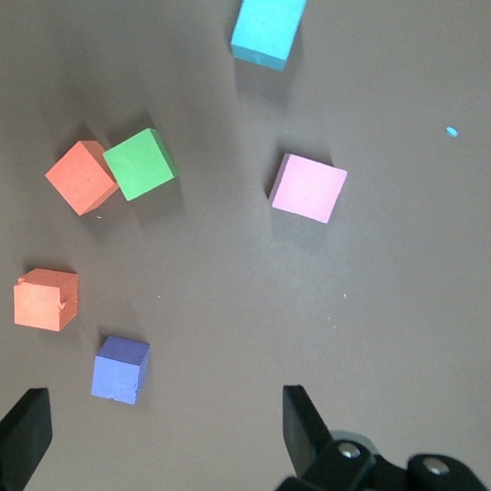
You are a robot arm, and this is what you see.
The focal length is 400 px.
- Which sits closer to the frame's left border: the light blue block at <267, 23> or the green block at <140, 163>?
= the green block
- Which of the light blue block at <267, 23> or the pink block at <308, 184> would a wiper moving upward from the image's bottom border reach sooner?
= the pink block
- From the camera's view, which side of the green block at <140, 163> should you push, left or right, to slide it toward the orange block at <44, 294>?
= right
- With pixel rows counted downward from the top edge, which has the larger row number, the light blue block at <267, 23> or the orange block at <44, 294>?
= the orange block
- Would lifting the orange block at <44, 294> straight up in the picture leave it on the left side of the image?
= yes
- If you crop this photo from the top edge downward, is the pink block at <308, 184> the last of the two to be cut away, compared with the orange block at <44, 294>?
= no
